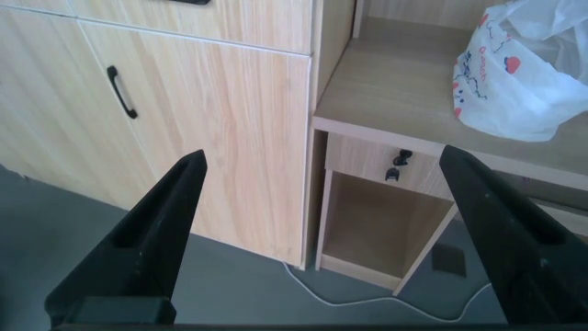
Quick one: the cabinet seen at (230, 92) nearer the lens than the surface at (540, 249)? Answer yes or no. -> no
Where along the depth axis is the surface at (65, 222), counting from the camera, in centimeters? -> 115.0
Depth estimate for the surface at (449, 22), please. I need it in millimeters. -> 736
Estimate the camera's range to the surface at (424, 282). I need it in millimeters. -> 1026
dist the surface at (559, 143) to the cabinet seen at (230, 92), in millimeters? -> 560
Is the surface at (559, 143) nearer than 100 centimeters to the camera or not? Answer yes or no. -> yes
